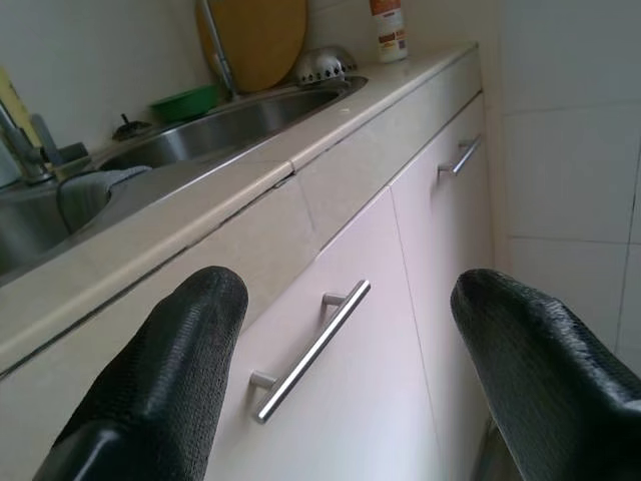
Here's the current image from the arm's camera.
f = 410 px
Query: Camera-to-surface at column 351, row 129 range?
Result: 35.5 centimeters
Query: Camera-to-door handle @ column 309, row 351 range?
Result: 28.9 centimeters
Query: Camera-to-surface at column 267, row 81 range?
Result: 82.8 centimeters
Query: Camera-to-surface at column 580, row 367 range?
Result: 6.0 centimeters
Query: Camera-to-surface at column 400, row 161 range?
Result: 44.1 centimeters
